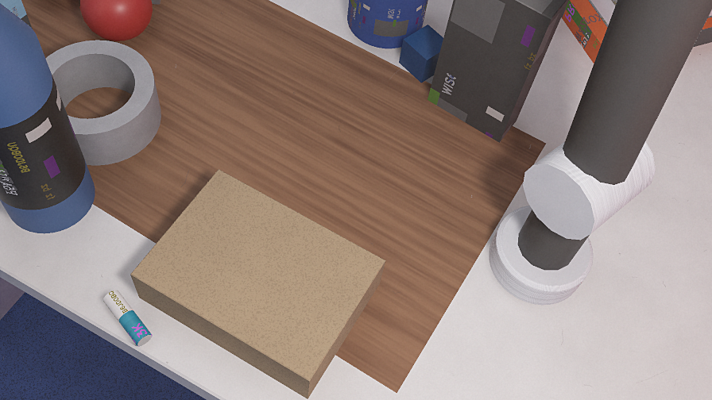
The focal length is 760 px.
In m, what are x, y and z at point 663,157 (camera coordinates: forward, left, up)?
(0.757, -0.308, 0.043)

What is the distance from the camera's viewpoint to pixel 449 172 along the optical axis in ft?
2.379

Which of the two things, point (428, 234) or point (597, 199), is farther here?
point (428, 234)

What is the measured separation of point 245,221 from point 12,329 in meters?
1.148

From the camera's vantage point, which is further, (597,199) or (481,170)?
(481,170)

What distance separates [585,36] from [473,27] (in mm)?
213

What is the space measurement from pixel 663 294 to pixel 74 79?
57.8cm

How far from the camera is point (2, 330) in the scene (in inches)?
61.36

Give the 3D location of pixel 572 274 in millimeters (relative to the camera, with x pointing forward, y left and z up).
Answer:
(639, -183, -63)

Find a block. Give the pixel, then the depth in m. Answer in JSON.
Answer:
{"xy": [421, 52], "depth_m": 0.756}

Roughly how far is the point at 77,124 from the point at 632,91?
1.500 ft

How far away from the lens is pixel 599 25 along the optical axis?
2.648 ft

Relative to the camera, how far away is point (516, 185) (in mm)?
724

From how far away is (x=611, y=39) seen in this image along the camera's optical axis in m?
0.447

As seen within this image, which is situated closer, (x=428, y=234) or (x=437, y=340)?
(x=437, y=340)

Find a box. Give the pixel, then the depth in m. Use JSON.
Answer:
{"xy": [260, 281], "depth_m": 0.599}

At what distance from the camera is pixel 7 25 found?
49.5 cm

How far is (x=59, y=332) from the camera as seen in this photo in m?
1.567

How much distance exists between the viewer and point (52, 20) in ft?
2.569

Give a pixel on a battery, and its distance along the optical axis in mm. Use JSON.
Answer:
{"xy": [127, 317], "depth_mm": 607}
